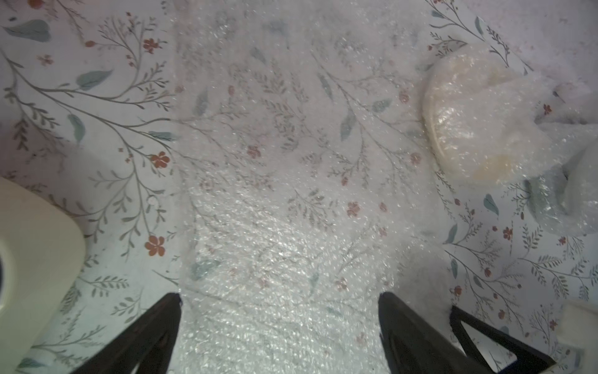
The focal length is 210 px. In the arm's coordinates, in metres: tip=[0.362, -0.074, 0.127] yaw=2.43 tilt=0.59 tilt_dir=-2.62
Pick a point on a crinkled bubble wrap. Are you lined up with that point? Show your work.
Crinkled bubble wrap: at (308, 165)
Going straight down, the gripper lands at: (262, 248)
Error right in the image ≈ 0.050 m
Error up in the image ≈ 0.080 m
Image right, in the arm's axes = (cos(yaw), sin(yaw)) = (cos(2.43), sin(2.43)) = (-0.757, 0.653)
Image up, in the arm's axes = (-sin(yaw), cos(yaw)) = (-0.653, -0.757)
Move = error right · image right + error up · image up = 0.050 · (-0.757, 0.653) + 0.080 · (-0.653, -0.757) = (-0.090, -0.028) m
New position = tip + move = (0.362, -0.074) + (-0.090, -0.028) = (0.272, -0.102) m
Length of the move = √((-0.090)² + (-0.028)²) = 0.094 m
Lined up (within 0.02 m)? 0.094 ≥ 0.02, so no
